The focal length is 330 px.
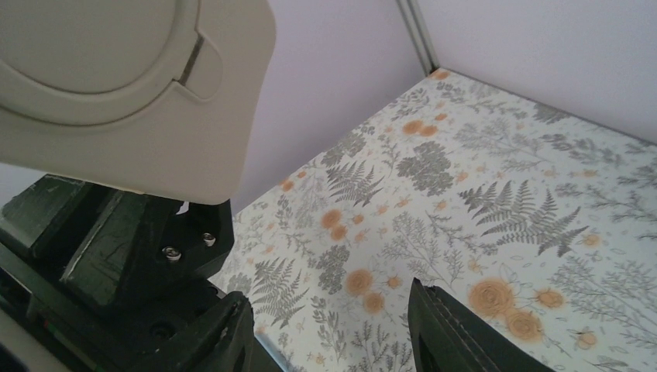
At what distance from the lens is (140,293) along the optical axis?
0.106m

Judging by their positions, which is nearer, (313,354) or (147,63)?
(147,63)

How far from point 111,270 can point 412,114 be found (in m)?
0.636

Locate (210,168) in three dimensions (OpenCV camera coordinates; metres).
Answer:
(-0.037, -0.006, 0.104)

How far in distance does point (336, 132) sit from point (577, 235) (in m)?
0.540

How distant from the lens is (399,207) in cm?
52.1

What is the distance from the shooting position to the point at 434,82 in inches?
27.58

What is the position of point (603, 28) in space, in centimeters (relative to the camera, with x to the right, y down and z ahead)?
(30.2, -17.8, 36.4)

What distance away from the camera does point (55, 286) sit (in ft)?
0.336

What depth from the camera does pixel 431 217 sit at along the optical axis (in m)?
0.478

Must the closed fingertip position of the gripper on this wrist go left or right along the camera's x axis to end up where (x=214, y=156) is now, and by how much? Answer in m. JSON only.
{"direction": "left", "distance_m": 0.038}

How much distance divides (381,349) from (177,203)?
35.2 centimetres

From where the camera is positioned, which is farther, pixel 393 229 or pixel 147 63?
pixel 393 229

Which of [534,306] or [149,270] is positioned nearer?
[149,270]

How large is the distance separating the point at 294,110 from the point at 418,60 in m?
0.312

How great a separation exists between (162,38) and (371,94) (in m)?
0.738

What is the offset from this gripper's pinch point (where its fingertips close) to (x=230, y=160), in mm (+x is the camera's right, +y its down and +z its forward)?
(-36, -44, 17)

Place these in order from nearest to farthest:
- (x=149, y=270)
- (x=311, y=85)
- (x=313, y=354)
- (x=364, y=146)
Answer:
(x=149, y=270) < (x=313, y=354) < (x=364, y=146) < (x=311, y=85)

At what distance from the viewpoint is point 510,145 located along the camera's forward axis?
49.1 cm

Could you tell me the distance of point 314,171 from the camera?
70.9cm

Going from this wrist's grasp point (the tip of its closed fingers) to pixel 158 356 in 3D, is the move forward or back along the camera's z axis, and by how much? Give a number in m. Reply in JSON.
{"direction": "back", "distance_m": 0.036}

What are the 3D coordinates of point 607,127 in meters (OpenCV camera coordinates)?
(0.369, -0.082, 0.436)

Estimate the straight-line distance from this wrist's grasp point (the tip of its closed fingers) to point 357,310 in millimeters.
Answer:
367

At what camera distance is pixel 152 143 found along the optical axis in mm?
81

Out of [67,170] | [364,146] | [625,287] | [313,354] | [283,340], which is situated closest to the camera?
[67,170]

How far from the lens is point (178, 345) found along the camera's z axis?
0.206 ft

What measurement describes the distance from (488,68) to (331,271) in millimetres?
456
